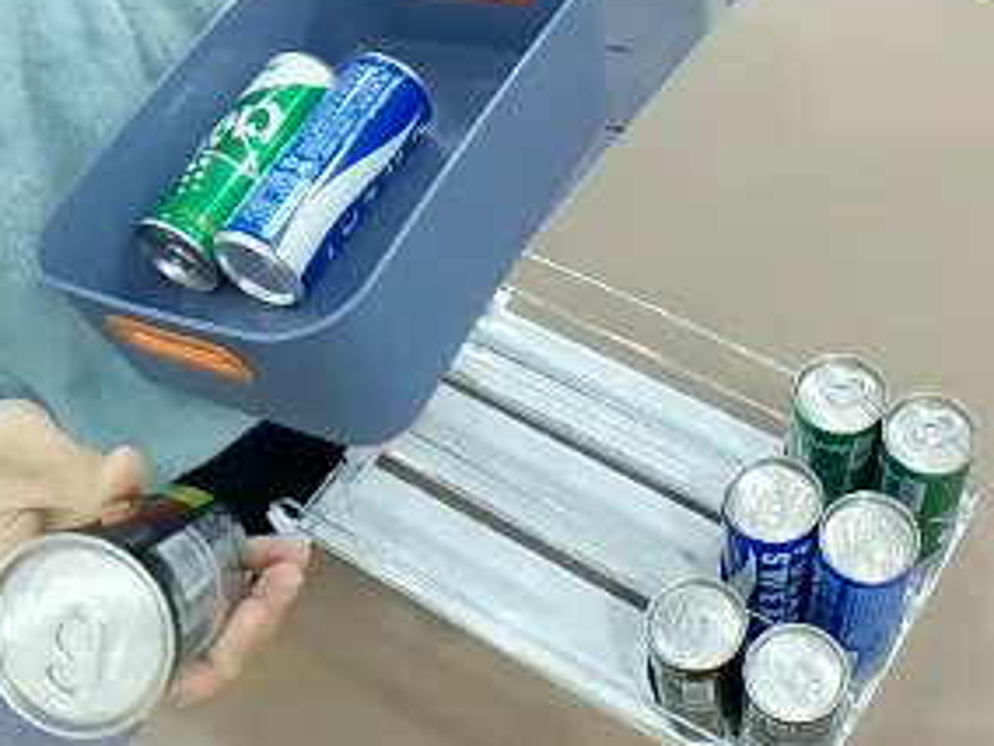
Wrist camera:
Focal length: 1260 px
Suppose a straight sweep across the picture passes the dark can located at (694, 628) and then the green can located at (180, 232). Does it end on the right or left side?
=> Left
Suppose a robot must pull the blue can located at (295, 222), not push it, so it ends up further off-centre in the image. Which side of the blue can located at (295, 222) should the gripper hold, right or left?
=> Left
If this photo were printed on thin paper and viewed from the front, which side would the green can located at (180, 232) be on, right or left?
=> Left
Which way would a fan aimed from the blue can located at (295, 222) at the dark can located at (694, 628) push the air, right or left as seen by the camera?
=> Right
